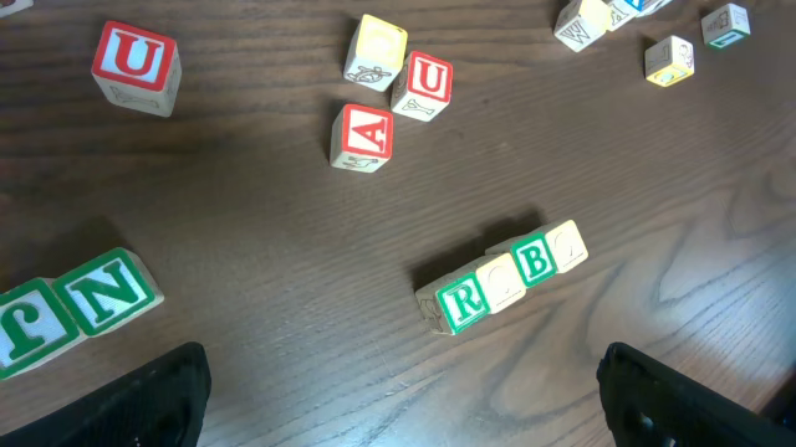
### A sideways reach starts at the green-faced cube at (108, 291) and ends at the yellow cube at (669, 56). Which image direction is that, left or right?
right

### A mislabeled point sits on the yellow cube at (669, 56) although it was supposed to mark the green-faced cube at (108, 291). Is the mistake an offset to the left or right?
right

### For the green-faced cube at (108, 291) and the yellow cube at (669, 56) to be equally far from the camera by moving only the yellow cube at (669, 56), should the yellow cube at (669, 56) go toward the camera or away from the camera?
toward the camera

